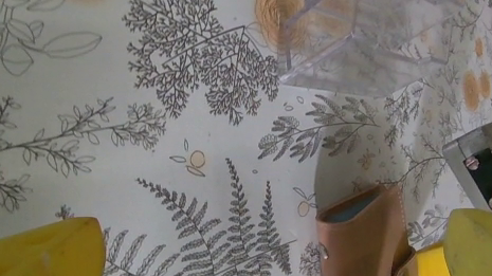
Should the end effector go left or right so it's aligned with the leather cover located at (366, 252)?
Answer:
I'm going with right.
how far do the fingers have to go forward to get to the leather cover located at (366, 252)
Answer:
89 millimeters or so.
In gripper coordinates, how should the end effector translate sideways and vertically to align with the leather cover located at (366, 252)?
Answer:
The gripper should go 52 millimeters right and 106 millimeters down.
